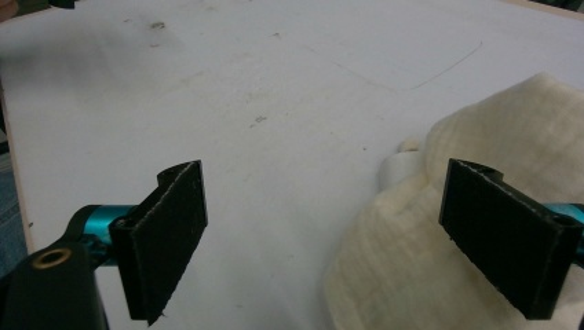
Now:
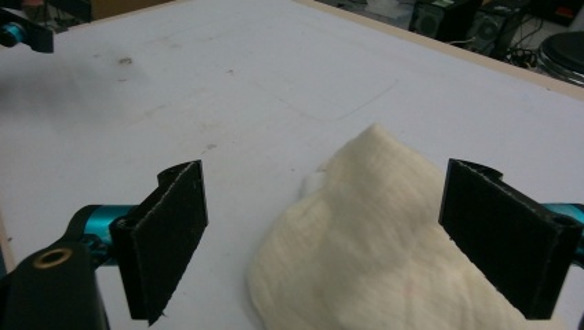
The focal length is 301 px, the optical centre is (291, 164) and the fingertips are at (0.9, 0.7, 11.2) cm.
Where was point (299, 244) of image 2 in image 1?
[402, 250]
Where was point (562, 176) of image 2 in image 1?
out of view
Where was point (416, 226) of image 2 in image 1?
out of view
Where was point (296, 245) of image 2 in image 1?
[398, 252]
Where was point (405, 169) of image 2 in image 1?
out of view
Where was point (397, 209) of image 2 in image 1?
out of view
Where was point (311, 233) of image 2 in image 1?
[420, 235]
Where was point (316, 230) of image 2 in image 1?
[426, 231]
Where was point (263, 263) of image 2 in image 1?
[349, 274]
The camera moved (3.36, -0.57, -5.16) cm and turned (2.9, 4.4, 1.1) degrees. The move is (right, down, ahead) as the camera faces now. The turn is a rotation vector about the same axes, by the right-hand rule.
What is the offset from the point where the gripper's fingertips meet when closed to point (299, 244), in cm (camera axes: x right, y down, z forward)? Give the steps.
In image 1: (402, 250)
Lens distortion: small
Without the rotation = (402, 250) rotated by (-2.9, -4.4, -1.1) degrees = (380, 262)
Disparity in x = 380 − 299 = 81 px
Pixels from centre = 380 − 291 = 89 px
Depth = (focal length × move right − pixels from centre × move ahead) / disparity = (301 × 3.36 − 89 × (-5.16)) / 81 = (1011.36 − (-459.24)) / 81 = 1470.6 / 81 = 18.2 cm
Right of the camera = (x − centre x) × depth / focal length = (299 − 291) × 18.2 / 301 = 0.5 cm
Down from the camera = (y − centre y) × depth / focal length = (244 − 164) × 18.2 / 301 = 4.8 cm
From the fingertips = (right, down, depth) − fingertips = (0.5, 4.8, 18.2) − (0.9, 0.7, 11.2) = (-0.4, 4.1, 7.0) cm
Between the fingers? no
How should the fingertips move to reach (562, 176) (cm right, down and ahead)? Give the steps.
In image 1: out of view, so can't triangulate
Depth by eye ≈ 24.7 cm
Right of the camera ≈ 22.5 cm
Down from the camera ≈ 1.0 cm
From the fingertips = (right, down, depth) − fingertips = (22.5, 1.0, 24.7) − (0.9, 0.7, 11.2) = (21.6, 0.3, 13.5) cm
Between the fingers? no
